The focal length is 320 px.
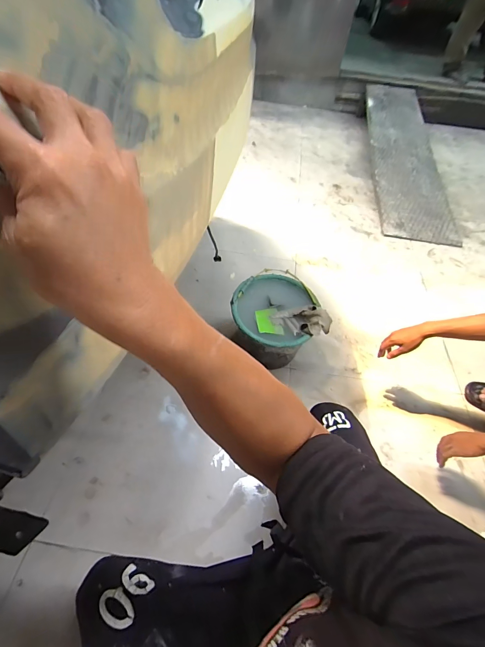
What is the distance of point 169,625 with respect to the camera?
49.8cm

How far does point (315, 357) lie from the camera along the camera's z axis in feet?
3.951

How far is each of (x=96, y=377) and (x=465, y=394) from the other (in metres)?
1.211

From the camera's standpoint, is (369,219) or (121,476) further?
(369,219)

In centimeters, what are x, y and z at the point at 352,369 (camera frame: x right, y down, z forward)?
(39.0, 16.4, 113.9)

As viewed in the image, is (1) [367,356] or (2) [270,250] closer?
(1) [367,356]

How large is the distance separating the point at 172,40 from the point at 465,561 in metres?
0.486

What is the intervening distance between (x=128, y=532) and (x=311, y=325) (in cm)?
75.8

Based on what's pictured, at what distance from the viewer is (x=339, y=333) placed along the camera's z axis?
1340 mm

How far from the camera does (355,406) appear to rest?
3.494 ft

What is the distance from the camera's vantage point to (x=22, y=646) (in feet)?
2.182

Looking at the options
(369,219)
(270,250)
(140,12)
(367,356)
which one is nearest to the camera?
(140,12)

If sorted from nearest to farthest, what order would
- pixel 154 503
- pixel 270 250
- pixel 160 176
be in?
pixel 160 176
pixel 154 503
pixel 270 250

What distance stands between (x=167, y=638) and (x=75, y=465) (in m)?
0.543

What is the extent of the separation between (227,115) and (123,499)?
0.932 meters

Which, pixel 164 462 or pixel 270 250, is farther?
pixel 270 250

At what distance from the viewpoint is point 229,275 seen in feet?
4.750

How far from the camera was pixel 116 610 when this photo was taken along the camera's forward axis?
20.31 inches

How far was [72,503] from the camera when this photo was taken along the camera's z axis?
84.3 cm

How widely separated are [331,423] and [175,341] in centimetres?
55.2

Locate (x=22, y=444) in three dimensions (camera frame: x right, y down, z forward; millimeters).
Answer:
(-186, 102, 271)

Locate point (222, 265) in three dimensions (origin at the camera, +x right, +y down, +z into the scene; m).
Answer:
(-0.090, -0.258, 1.441)

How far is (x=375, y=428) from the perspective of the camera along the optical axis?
40.97 inches
